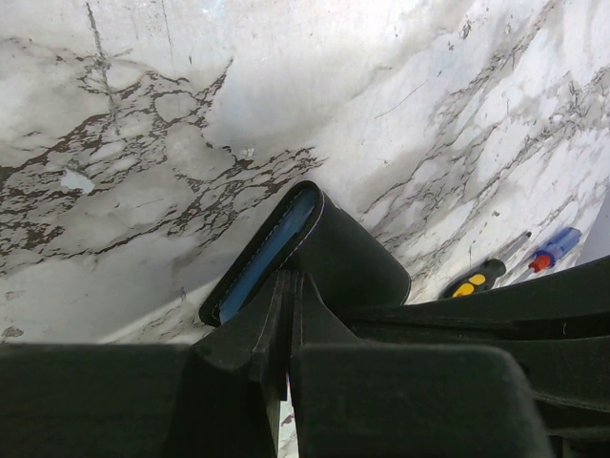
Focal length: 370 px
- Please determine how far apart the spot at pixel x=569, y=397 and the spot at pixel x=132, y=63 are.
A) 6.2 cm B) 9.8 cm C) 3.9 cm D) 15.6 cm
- D
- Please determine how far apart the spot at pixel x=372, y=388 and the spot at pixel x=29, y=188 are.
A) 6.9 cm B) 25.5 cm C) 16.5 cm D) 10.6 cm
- D
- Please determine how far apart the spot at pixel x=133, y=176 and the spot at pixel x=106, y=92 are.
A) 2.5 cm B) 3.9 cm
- A
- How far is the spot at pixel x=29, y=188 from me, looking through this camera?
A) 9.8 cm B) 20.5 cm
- A
